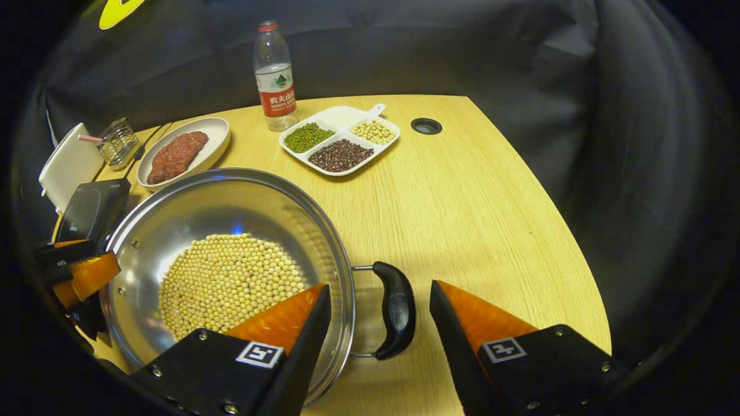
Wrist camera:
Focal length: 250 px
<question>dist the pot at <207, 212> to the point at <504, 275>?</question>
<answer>Roughly 32.9 centimeters.</answer>
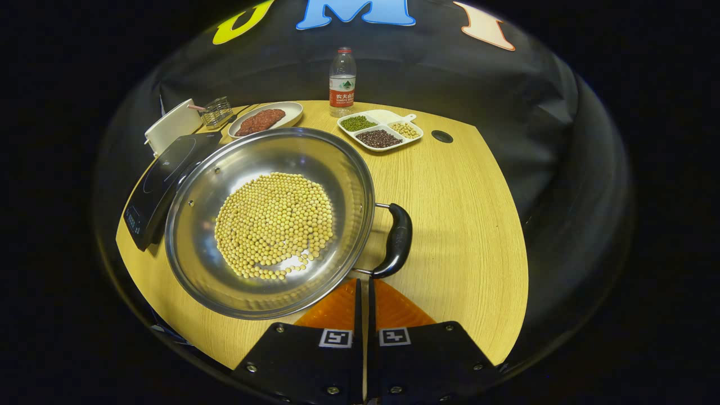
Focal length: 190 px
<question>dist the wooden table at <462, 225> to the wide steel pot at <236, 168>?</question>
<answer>Roughly 35.3 centimeters.</answer>
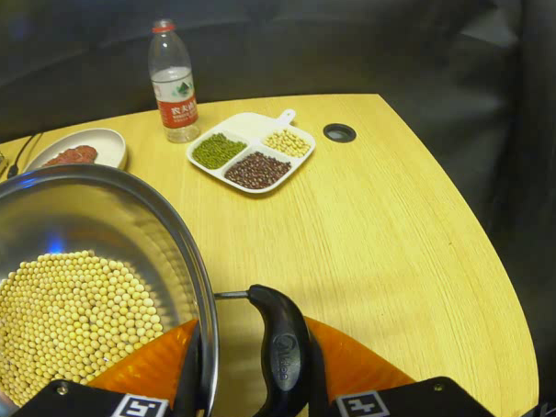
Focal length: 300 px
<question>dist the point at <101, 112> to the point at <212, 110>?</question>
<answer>Roughly 24.5 centimeters.</answer>
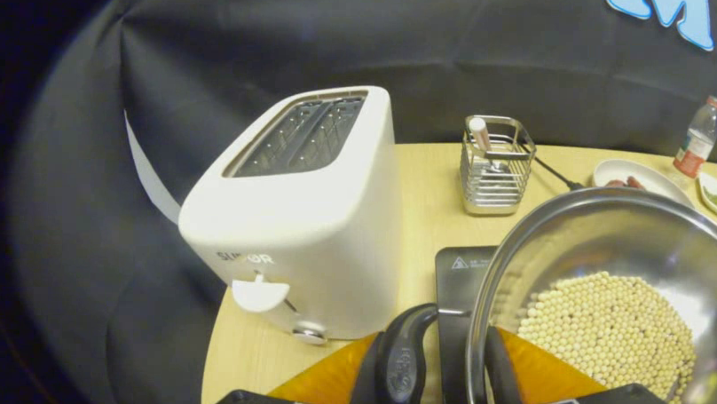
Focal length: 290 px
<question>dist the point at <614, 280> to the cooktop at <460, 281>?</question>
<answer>Roughly 14.6 centimeters.</answer>
